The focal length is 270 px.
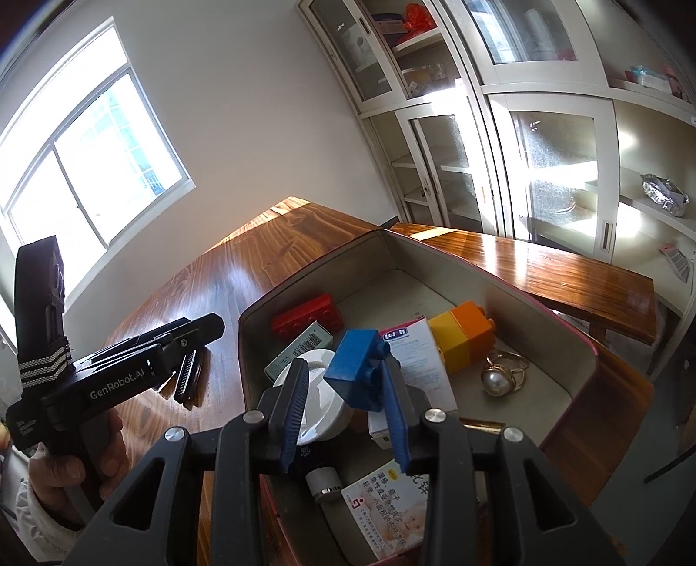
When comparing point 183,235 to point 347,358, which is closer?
point 347,358

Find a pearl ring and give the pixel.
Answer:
(500, 379)

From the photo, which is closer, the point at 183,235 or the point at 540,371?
the point at 540,371

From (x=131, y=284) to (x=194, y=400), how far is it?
4.467 feet

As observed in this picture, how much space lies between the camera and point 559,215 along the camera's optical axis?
66.4 cm

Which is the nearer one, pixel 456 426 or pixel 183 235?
pixel 456 426

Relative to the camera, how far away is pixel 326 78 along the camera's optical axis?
111.2 cm

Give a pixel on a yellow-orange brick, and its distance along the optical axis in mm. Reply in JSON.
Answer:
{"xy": [466, 335], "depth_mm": 161}

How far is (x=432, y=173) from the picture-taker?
44.95 inches

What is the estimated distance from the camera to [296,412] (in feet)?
0.285

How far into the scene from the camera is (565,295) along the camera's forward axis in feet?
1.583

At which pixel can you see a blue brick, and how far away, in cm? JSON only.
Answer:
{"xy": [357, 366], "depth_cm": 11.5}

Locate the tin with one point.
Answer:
[579, 348]

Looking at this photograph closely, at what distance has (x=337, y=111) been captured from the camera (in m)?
1.230

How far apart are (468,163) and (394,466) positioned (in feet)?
3.689

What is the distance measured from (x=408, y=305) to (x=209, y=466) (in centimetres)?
22.0

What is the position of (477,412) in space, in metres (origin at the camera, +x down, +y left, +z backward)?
(0.075, -0.087, -0.147)

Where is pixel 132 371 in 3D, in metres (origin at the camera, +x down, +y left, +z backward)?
(0.036, 0.104, -0.098)

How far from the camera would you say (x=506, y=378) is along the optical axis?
13.5cm

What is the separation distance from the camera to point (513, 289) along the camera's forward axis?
0.144m

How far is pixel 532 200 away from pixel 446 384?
943 millimetres
